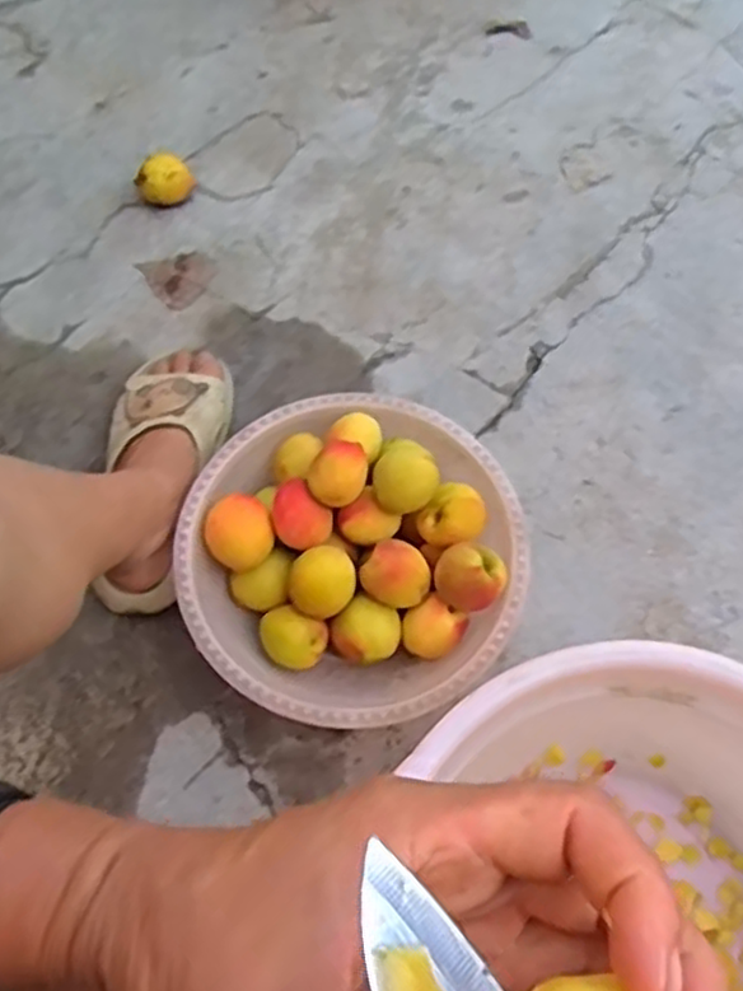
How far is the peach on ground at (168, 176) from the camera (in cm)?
90.4
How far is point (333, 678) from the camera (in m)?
0.632
